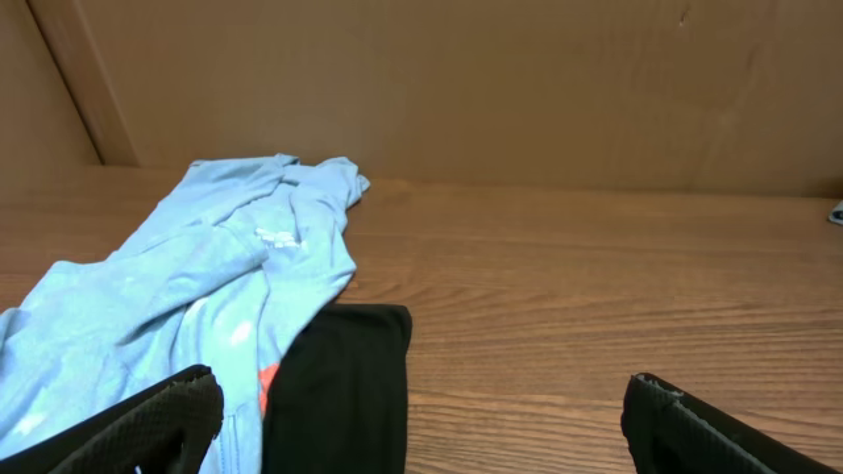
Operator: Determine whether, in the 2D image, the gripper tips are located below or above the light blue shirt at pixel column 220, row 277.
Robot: below
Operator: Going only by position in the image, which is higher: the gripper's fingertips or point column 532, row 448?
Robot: the gripper's fingertips
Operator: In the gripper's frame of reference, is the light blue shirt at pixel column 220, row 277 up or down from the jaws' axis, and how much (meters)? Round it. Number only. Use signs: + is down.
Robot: 0.10
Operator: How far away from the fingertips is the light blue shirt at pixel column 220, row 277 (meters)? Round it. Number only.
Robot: 0.28
